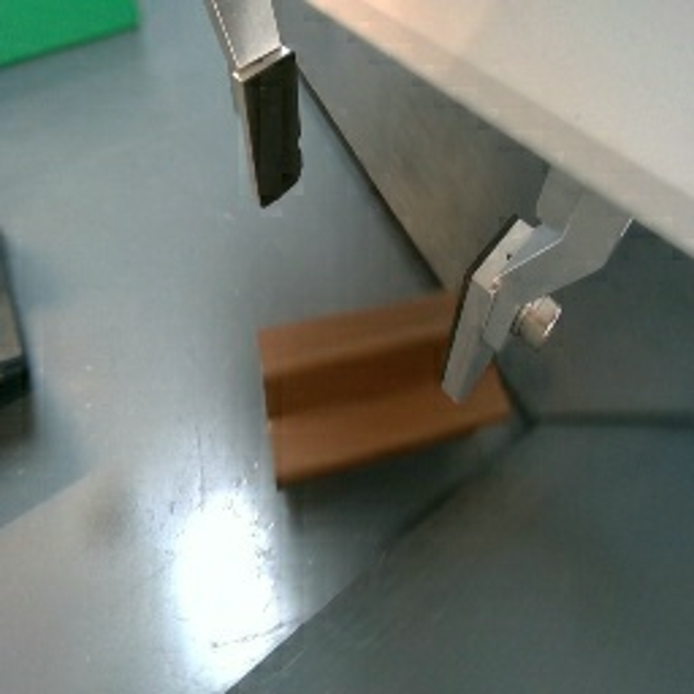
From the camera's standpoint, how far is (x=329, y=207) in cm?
26.7

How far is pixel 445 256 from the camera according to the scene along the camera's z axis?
23.7 centimetres

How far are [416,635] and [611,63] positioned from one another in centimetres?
13.3

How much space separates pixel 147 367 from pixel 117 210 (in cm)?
8.9

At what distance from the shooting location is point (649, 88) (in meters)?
0.06

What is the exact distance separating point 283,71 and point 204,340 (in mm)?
118

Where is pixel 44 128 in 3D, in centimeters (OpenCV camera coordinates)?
(-19.5, -10.8, 27.7)

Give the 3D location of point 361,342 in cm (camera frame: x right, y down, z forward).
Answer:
(0.9, -0.1, 16.7)

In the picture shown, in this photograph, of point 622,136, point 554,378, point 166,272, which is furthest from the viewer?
point 166,272

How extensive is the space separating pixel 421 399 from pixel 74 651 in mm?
155

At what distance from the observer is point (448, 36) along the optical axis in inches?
2.96

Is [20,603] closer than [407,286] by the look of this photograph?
Yes

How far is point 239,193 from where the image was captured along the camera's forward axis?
266 mm

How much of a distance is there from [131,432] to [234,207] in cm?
11.9

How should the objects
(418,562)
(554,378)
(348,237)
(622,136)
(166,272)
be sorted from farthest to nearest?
1. (348,237)
2. (166,272)
3. (554,378)
4. (418,562)
5. (622,136)

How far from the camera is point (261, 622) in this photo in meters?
0.17

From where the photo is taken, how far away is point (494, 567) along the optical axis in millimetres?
152

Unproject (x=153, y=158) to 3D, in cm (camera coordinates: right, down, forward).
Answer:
(-12.1, -9.2, 27.3)

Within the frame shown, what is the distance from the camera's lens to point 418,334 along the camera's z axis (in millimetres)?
171

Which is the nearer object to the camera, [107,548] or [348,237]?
[107,548]

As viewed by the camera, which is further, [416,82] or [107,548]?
[416,82]

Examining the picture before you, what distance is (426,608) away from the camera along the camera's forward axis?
14.9 cm

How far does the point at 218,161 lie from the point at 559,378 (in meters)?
0.22
